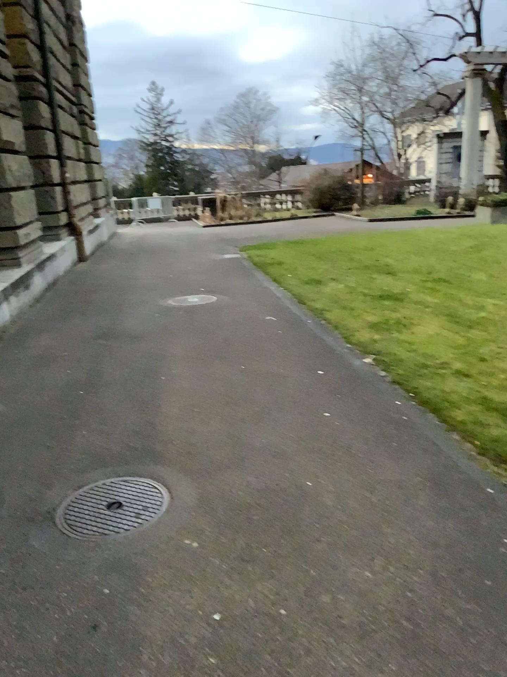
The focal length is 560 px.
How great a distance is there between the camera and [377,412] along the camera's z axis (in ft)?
12.0

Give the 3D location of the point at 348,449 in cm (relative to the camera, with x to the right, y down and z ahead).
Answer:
(54, 67, 318)

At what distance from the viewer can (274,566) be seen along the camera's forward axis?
7.38 ft

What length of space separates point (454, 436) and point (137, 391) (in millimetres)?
2240

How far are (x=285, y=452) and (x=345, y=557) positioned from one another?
0.96 meters

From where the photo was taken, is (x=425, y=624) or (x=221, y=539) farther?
(x=221, y=539)

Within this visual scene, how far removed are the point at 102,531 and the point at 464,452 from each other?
6.33 feet

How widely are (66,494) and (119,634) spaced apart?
3.44ft

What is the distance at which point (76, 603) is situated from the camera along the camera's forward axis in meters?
2.10

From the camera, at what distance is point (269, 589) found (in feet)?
6.95

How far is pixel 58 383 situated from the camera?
14.5ft

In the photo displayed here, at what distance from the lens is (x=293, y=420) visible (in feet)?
11.8

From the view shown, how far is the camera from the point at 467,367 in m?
4.27

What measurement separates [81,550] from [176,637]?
70cm

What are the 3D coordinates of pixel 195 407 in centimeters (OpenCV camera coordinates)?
(-39, 52, 387)

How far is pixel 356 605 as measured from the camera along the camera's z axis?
79.4 inches

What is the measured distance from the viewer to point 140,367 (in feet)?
15.5

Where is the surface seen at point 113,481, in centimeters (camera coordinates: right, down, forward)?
(-73, 79, 296)

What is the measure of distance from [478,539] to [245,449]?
1341 millimetres
